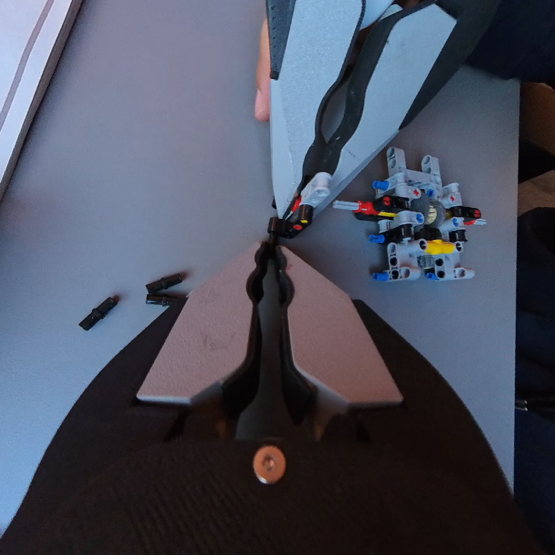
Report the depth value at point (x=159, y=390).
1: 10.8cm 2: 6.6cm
2
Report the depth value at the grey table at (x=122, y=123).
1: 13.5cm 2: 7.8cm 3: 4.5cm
1
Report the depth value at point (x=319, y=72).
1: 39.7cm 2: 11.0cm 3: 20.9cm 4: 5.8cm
2
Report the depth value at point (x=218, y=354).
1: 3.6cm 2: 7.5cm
2
